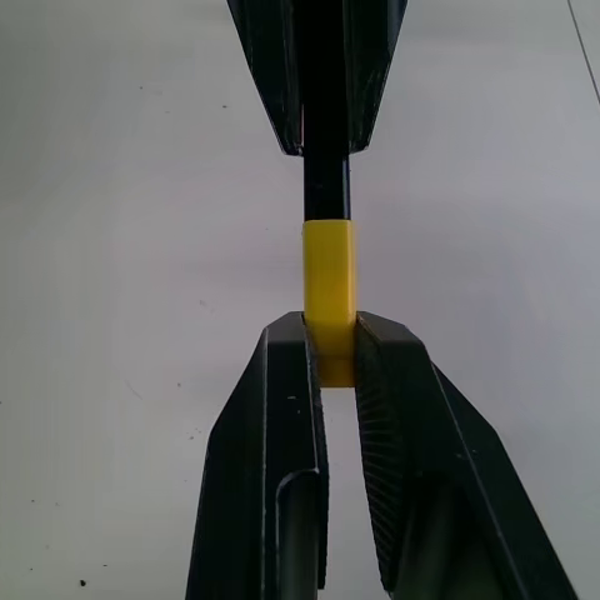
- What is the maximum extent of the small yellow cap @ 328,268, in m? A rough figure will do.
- 0.03 metres.
